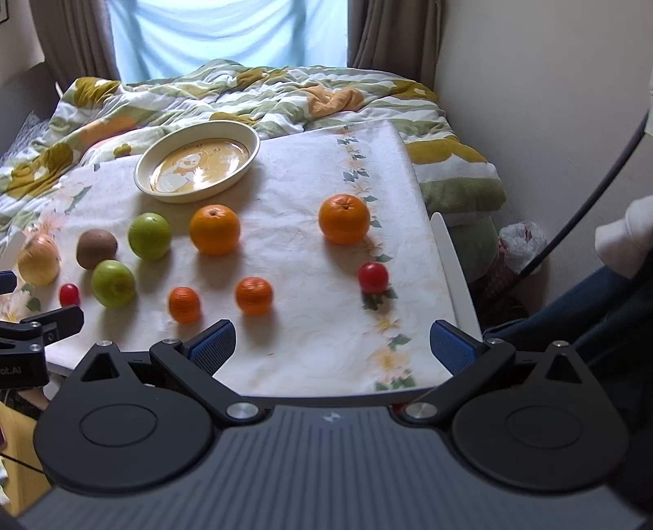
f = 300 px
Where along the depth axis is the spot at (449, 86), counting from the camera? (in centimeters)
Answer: 109.9 cm
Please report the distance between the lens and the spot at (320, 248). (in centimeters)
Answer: 33.2 cm
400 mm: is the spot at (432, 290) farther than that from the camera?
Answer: no
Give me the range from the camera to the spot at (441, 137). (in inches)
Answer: 30.9 in
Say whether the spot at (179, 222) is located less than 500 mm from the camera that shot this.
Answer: yes
